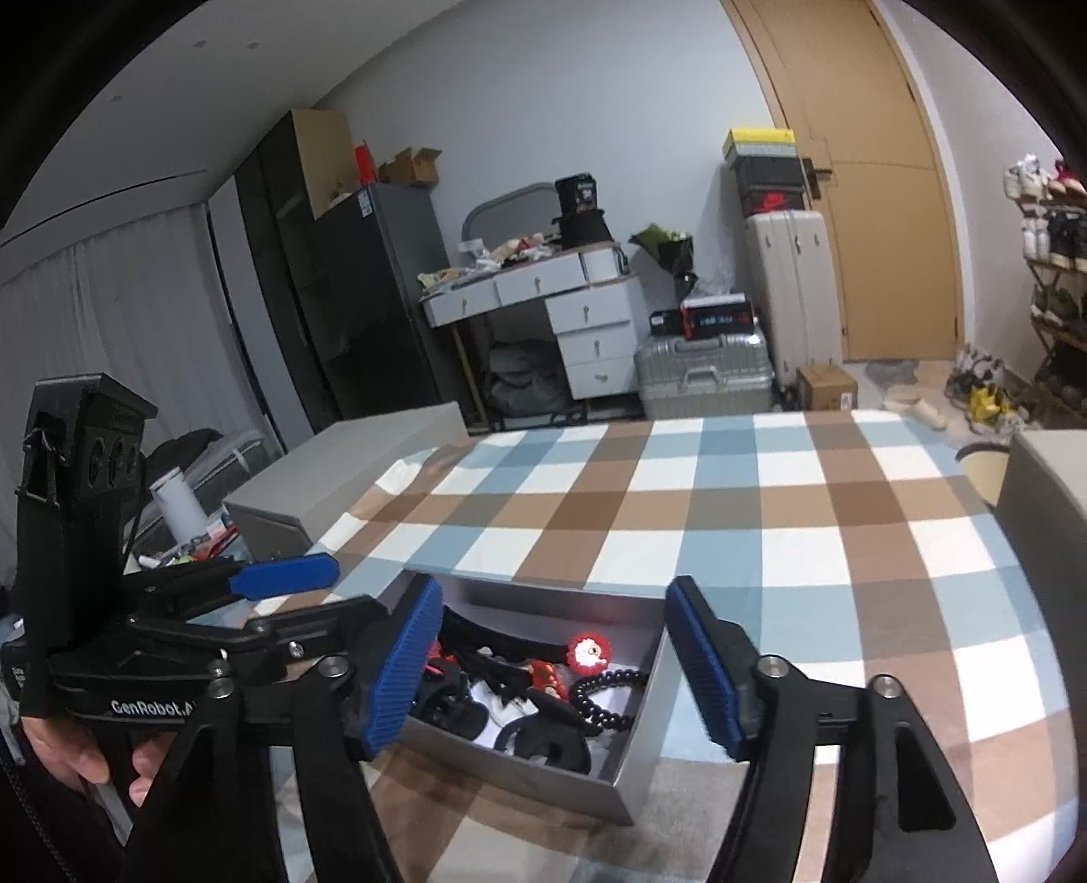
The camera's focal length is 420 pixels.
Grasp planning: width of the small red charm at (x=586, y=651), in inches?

0.9

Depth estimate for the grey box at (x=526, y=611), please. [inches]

9.2

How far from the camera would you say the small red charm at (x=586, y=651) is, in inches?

8.0

